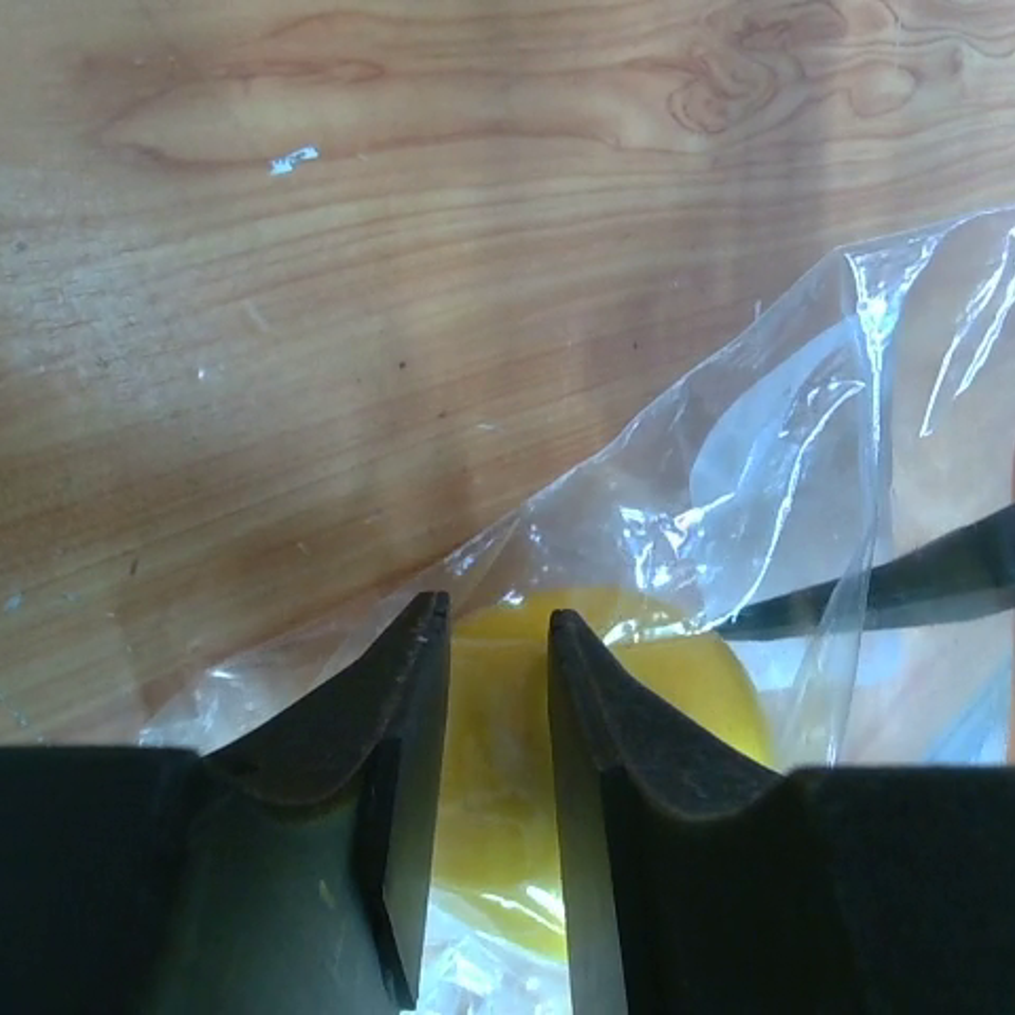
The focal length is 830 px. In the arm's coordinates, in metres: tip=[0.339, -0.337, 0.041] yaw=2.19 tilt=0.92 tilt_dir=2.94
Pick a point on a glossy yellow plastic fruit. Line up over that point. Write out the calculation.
Glossy yellow plastic fruit: at (497, 861)
Going straight down, the gripper lands at: (393, 570)
Offset right in the picture ≈ -0.018 m (measured parallel to the ground, though from here the point appears right of the landing spot)
Offset up in the picture ≈ -0.030 m
Picture right, in the arm's axes = (cos(yaw), sin(yaw)) = (cos(2.19), sin(2.19)) = (-0.580, 0.814)
Picture up, in the arm's axes = (-sin(yaw), cos(yaw)) = (-0.814, -0.580)
Move = offset right · picture right + offset up · picture up = -0.018 · (-0.580, 0.814) + (-0.030) · (-0.814, -0.580) = (0.035, 0.003) m
New position = tip + move = (0.339, -0.337) + (0.035, 0.003) = (0.374, -0.334) m
Length of the move = √(0.035² + 0.003²) = 0.035 m
Lined up to begin with (within 0.02 m)? 0.035 ≥ 0.02, so no
